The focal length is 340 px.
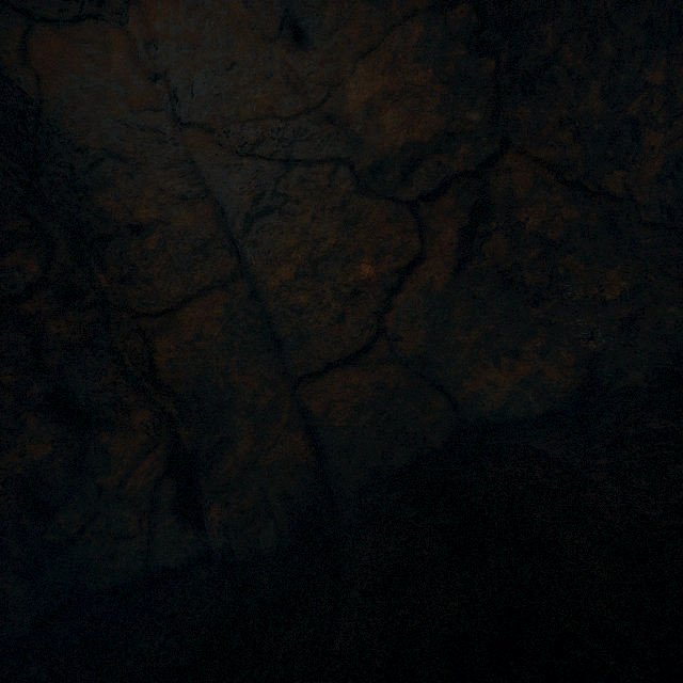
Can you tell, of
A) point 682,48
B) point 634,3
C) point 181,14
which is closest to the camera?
point 181,14

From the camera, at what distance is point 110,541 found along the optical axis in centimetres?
344

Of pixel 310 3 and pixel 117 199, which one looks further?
pixel 117 199

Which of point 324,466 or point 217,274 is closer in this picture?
point 324,466

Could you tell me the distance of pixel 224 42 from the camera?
2.95 metres

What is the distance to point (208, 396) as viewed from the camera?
3.56 m

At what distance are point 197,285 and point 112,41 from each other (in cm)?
209

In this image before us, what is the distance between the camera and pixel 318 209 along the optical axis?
11.3 feet

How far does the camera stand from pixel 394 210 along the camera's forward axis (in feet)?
11.1

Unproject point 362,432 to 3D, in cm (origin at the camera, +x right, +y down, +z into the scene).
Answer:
(19, 84, 313)

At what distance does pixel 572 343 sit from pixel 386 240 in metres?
2.10

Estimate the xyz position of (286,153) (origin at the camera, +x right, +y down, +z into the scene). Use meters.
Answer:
(-0.55, -1.87, 3.39)

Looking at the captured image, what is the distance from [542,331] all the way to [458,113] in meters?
2.41

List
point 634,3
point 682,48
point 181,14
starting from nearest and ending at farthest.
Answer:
1. point 181,14
2. point 634,3
3. point 682,48

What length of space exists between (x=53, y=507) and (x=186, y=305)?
249 cm

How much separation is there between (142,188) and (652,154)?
5484mm

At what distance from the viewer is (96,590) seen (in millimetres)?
3316

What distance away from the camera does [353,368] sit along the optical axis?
3439 millimetres

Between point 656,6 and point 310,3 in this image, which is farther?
point 656,6

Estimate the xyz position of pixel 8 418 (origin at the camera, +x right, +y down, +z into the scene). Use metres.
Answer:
(-3.38, 0.78, 3.46)

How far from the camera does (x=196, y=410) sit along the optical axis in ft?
11.9

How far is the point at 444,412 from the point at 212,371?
2.34 metres

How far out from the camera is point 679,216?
12.3 ft
